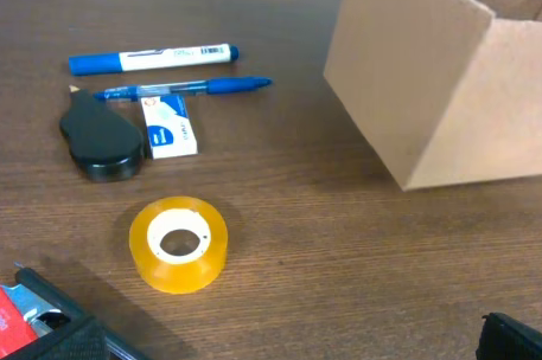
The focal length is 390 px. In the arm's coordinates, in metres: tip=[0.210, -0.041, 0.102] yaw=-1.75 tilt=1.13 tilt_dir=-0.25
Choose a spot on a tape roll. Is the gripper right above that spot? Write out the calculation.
Tape roll: at (179, 274)
Spot straight below the gripper: below the image
Offset right in the image ≈ -0.047 m
Offset up in the image ≈ 0.064 m
Image right, in the arm's axes = (cos(yaw), sin(yaw)) = (cos(-1.75), sin(-1.75)) = (-0.178, -0.984)
Image up, in the arm's axes = (-sin(yaw), cos(yaw)) = (0.984, -0.178)
Move = offset right × image right + offset up × image up = -0.047 × (-0.178, -0.984) + 0.064 × (0.984, -0.178) = (0.071, 0.035) m
Goal = tip + move = (0.210, -0.041) + (0.071, 0.035) = (0.281, -0.006) m
Distance to move = √(0.071² + 0.035²) = 0.079 m
Lined up (within 0.02 m)? 0.079 ≥ 0.02, so no
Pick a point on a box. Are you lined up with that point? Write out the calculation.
Box: at (171, 137)
Spot straight below the gripper: below the image
Offset right in the image ≈ -0.072 m
Offset up in the image ≈ 0.166 m
Image right, in the arm's axes = (cos(yaw), sin(yaw)) = (cos(-1.75), sin(-1.75)) = (-0.178, -0.984)
Image up, in the arm's axes = (-sin(yaw), cos(yaw)) = (0.984, -0.178)
Move = offset right × image right + offset up × image up = -0.072 × (-0.178, -0.984) + 0.166 × (0.984, -0.178) = (0.176, 0.041) m
Goal = tip + move = (0.210, -0.041) + (0.176, 0.041) = (0.386, 0.000) m
Distance to move = √(0.176² + 0.041²) = 0.181 m
Lined up (within 0.02 m)? 0.181 ≥ 0.02, so no
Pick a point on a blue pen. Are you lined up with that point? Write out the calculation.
Blue pen: at (221, 85)
Spot straight below the gripper: below the image
Offset right in the image ≈ -0.047 m
Offset up in the image ≈ 0.238 m
Image right, in the arm's axes = (cos(yaw), sin(yaw)) = (cos(-1.75), sin(-1.75)) = (-0.178, -0.984)
Image up, in the arm's axes = (-sin(yaw), cos(yaw)) = (0.984, -0.178)
Move = offset right × image right + offset up × image up = -0.047 × (-0.178, -0.984) + 0.238 × (0.984, -0.178) = (0.243, 0.004) m
Goal = tip + move = (0.210, -0.041) + (0.243, 0.004) = (0.453, -0.037) m
Distance to move = √(0.243² + 0.004²) = 0.243 m
Lined up (within 0.02 m)? 0.243 ≥ 0.02, so no
